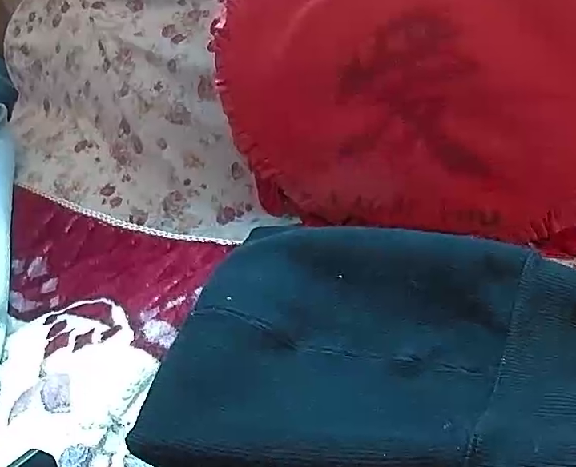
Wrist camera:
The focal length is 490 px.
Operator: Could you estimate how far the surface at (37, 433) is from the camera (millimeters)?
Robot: 290 mm
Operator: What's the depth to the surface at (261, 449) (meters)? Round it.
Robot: 0.17 m
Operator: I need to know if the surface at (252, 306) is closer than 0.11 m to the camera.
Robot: No
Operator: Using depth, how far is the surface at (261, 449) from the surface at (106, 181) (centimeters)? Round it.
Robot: 51 cm
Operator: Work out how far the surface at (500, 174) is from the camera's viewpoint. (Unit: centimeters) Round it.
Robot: 33 cm
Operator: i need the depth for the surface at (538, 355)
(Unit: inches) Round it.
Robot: 7 in
